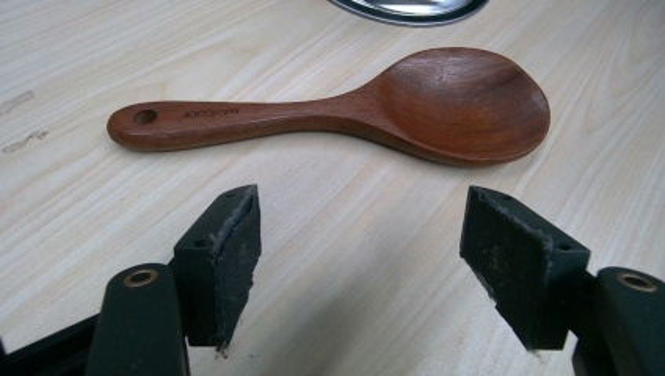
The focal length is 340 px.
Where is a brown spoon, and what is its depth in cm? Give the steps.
Pixel: (454, 107)
Opposite edges: (126, 107), (548, 107)
Span in the image = 548 - 126 = 422 px
Actual span ≈ 20.7 cm
Distance = focal length · actual span / span in the image = 340 · 20.7 / 422 = 16.7 cm
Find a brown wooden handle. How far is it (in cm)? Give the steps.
Pixel: (152, 126)
Opposite edges: (107, 127), (333, 125)
Span in the image = √((333 - 107)² + (127 - 125)²) = 226 px
Actual span ≈ 10.1 cm
Distance = focal length · actual span / span in the image = 340 · 10.1 / 226 = 15.2 cm
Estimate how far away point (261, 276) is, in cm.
13.7
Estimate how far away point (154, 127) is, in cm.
15.0
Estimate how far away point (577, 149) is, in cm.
18.4
